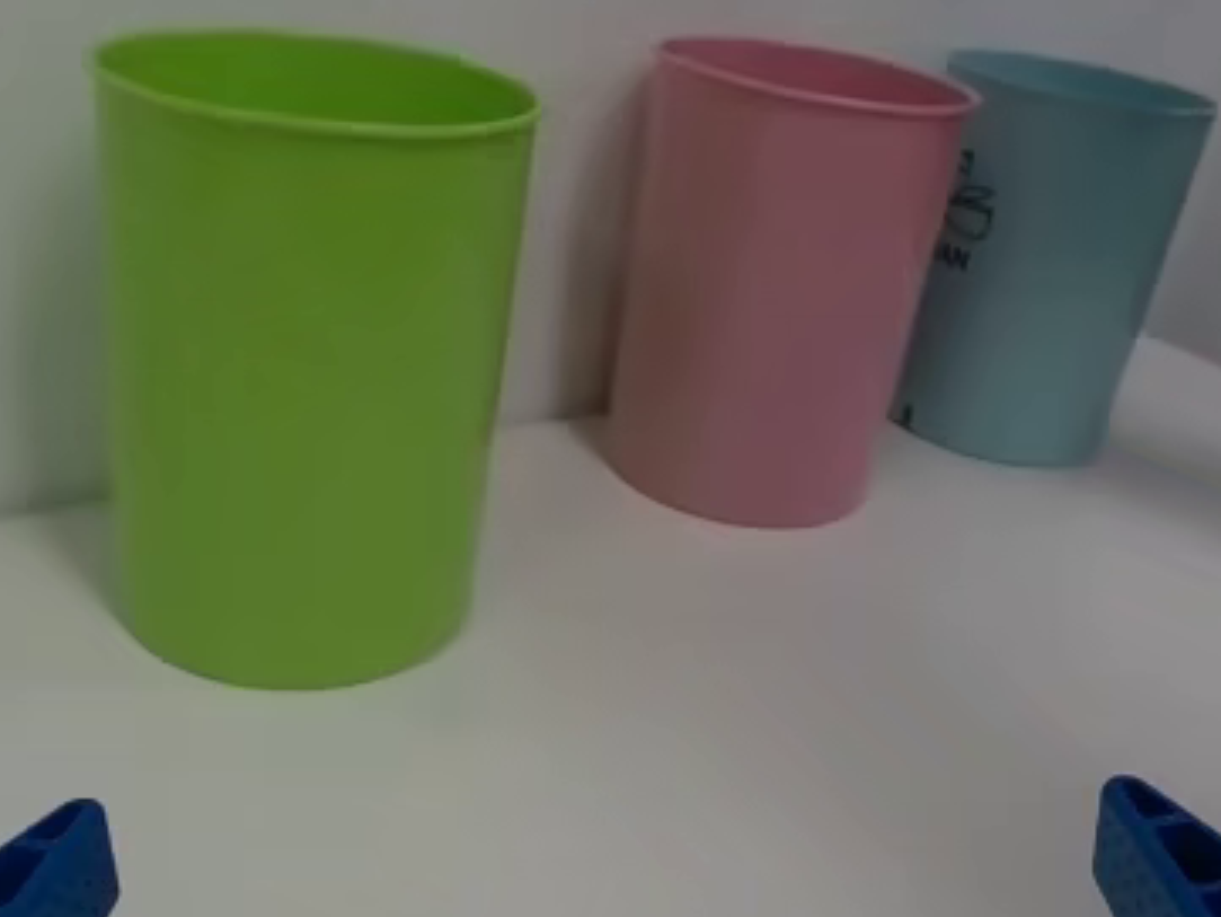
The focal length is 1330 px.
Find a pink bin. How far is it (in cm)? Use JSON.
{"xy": [782, 248], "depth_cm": 58.1}
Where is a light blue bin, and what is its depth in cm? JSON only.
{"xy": [1060, 225], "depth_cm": 68.7}
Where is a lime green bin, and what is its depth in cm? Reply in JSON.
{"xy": [309, 306], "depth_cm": 42.4}
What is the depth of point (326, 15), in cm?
56.3
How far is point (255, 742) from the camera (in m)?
0.465
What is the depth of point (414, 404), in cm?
45.3
